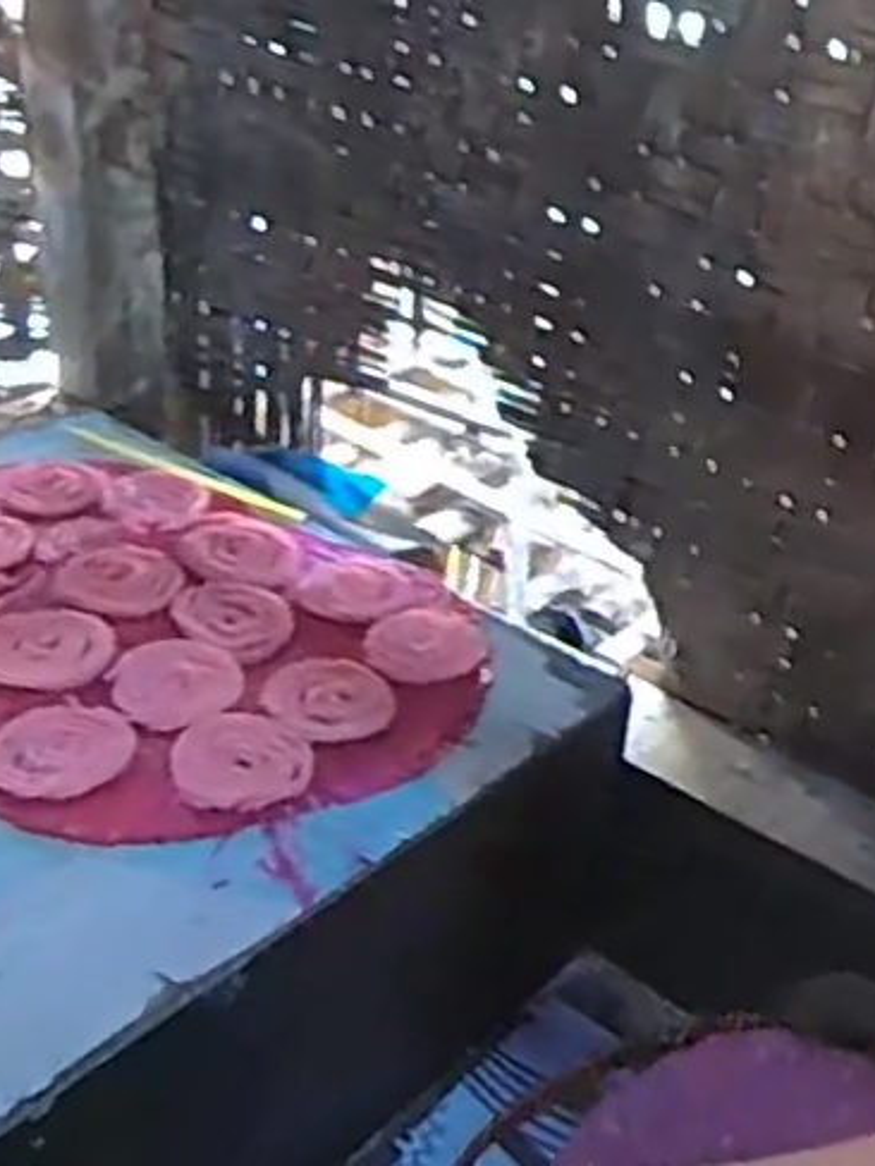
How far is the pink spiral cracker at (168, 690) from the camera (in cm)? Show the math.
Edges: (109, 684), (244, 684)
Physical size ~ 8.5 cm
Apparent size = 244 - 109 = 135 px
Focal length ~ 1350 px
Depth = focal length * physical size / apparent size = 1350 * 8.5 / 135 = 85.0 cm
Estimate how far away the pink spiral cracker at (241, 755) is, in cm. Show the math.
Edges: (169, 762), (314, 762)
Physical size ~ 8.5 cm
Apparent size = 314 - 169 = 145 px
Depth = focal length * physical size / apparent size = 1350 * 8.5 / 145 = 79.1 cm
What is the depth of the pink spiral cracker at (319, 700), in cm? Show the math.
Edges: (258, 702), (397, 702)
Physical size ~ 8.7 cm
Apparent size = 397 - 258 = 139 px
Depth = focal length * physical size / apparent size = 1350 * 8.7 / 139 = 84.5 cm
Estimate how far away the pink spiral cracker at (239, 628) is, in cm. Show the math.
Edges: (183, 591), (286, 643)
Physical size ~ 7.9 cm
Apparent size = sqrt((286 - 183)**2 + (643 - 591)**2) = 115 px
Depth = focal length * physical size / apparent size = 1350 * 7.9 / 115 = 92.7 cm
